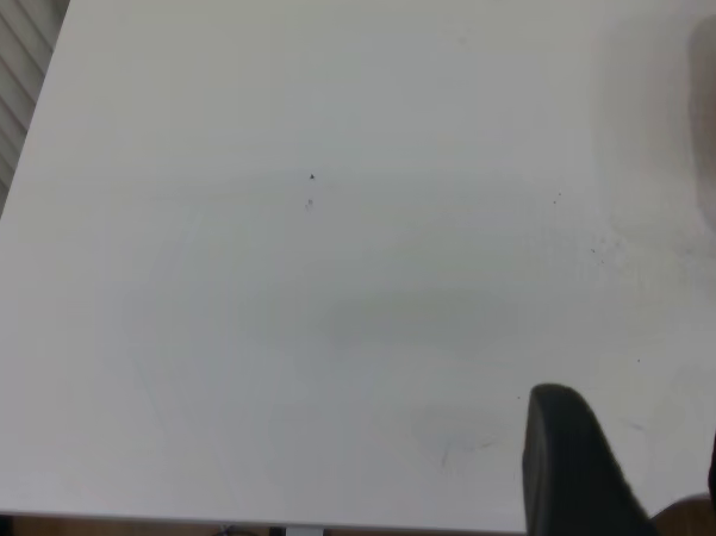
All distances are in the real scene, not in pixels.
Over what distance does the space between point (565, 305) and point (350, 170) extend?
171mm

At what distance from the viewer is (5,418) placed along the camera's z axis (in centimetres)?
44.6

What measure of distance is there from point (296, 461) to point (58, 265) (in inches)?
8.25

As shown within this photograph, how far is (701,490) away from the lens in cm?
39.9

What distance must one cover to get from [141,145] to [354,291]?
7.63 inches

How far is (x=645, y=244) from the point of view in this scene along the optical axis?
468 millimetres

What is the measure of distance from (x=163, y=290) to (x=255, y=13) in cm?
24.1

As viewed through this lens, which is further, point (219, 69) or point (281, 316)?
point (219, 69)

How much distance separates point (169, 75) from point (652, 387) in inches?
15.78

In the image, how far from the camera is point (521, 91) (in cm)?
52.9

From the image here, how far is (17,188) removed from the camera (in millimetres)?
520

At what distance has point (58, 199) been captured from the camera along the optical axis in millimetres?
513

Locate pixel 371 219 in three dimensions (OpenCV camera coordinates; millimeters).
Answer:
(9, -33, 490)

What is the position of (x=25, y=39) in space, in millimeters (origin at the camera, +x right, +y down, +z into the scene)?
(-301, -208, 675)

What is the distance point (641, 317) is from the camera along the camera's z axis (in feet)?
1.464

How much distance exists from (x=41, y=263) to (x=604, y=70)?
416 millimetres

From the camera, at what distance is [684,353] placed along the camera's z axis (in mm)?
434

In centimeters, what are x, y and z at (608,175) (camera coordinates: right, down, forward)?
(16.9, -6.2, 49.2)

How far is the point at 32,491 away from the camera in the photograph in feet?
1.394

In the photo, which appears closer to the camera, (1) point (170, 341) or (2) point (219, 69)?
(1) point (170, 341)
